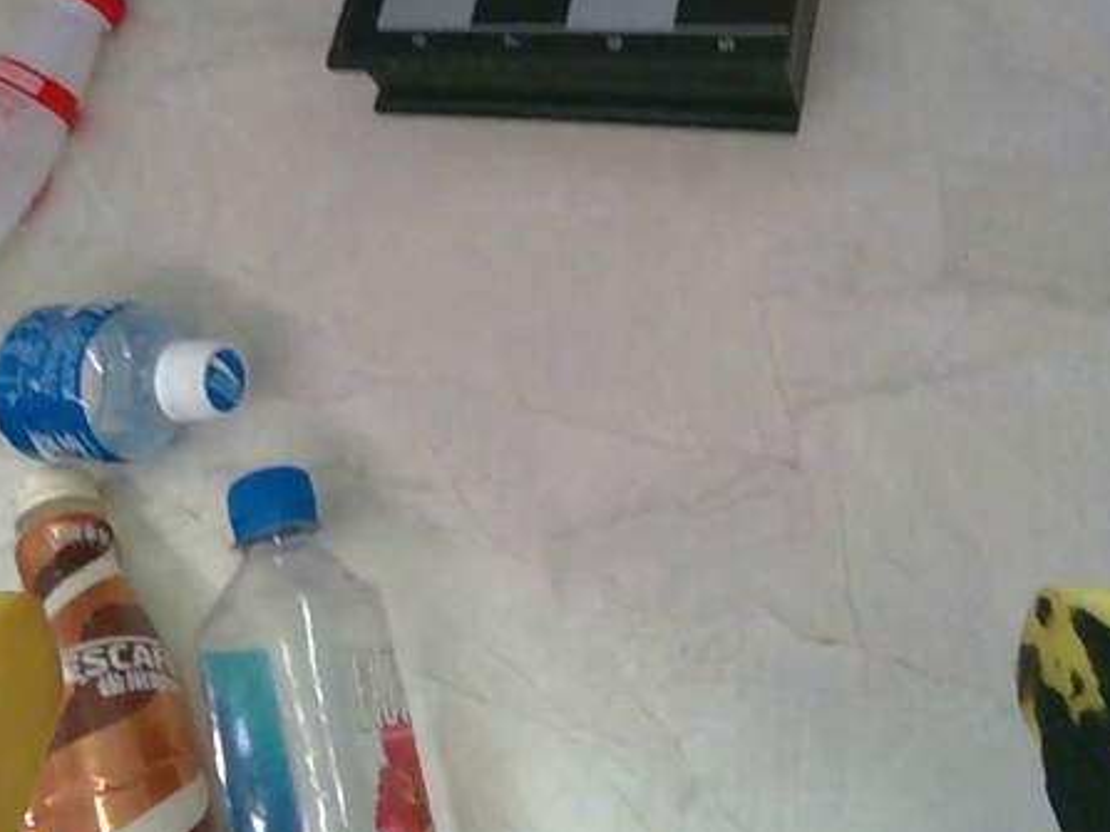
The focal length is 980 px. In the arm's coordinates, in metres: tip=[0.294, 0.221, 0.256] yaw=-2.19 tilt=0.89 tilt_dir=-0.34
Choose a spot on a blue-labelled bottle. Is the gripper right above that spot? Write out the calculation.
Blue-labelled bottle: at (314, 736)
Spot straight below the gripper: (781, 661)
Gap right in the picture ≈ -0.136 m
Gap up in the picture ≈ -0.021 m
Picture right, in the arm's axes = (cos(yaw), sin(yaw)) = (cos(-2.19), sin(-2.19)) = (-0.580, -0.814)
Picture up, in the arm's axes = (-sin(yaw), cos(yaw)) = (0.814, -0.580)
Move = gap right · picture right + gap up · picture up = -0.136 · (-0.580, -0.814) + (-0.021) · (0.814, -0.580) = (0.062, 0.123) m
Goal = tip + move = (0.294, 0.221) + (0.062, 0.123) = (0.356, 0.344) m
Length of the move = √(0.062² + 0.123²) = 0.138 m
Lined up (within 0.02 m)? 0.138 ≥ 0.02, so no
